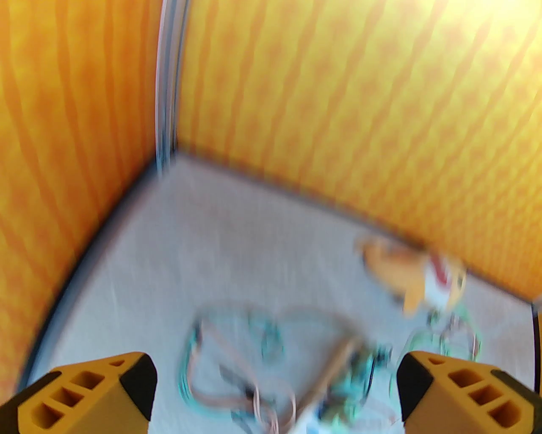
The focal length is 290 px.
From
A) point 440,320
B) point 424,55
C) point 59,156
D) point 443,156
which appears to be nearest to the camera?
point 59,156

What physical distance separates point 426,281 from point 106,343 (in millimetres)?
508

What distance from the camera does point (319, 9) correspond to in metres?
0.304

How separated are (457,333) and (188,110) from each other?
70.9 centimetres

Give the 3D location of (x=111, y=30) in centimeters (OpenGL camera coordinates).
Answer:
(-19.9, 24.9, -24.5)

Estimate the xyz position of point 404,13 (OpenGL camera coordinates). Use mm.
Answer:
(189, 296, -266)

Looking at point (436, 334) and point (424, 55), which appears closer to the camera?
point (424, 55)

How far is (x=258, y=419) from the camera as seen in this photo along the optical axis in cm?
30.5

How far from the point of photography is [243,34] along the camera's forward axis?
36.2cm

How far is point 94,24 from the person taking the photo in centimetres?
20.9

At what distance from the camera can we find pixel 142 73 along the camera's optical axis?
14.62 inches

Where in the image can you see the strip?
(338,382)

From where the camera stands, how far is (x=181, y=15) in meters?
0.331

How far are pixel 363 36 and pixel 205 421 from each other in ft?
1.867

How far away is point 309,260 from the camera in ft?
1.568

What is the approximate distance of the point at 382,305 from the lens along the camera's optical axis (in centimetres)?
46.0

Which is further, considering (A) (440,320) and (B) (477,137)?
(A) (440,320)

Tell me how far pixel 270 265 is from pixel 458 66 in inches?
17.44
